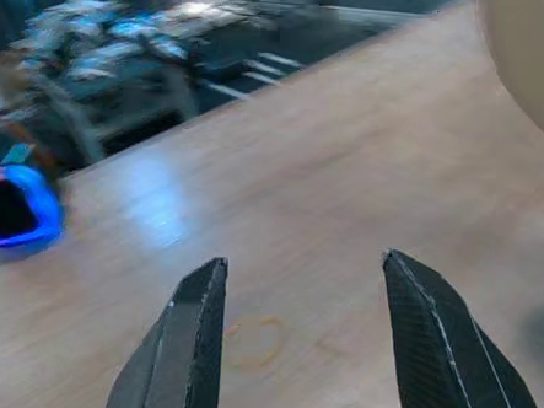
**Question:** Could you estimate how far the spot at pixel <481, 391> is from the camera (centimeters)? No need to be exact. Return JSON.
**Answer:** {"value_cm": 7}

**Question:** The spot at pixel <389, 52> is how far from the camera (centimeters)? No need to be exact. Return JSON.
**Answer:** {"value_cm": 74}

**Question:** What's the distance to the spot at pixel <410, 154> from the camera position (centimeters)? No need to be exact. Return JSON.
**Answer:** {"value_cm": 47}

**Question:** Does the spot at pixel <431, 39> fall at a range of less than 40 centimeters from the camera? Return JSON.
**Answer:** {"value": false}

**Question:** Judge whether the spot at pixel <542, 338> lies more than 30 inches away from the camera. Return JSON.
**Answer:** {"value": false}

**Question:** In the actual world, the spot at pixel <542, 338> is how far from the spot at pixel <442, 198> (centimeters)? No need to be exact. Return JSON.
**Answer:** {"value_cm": 15}

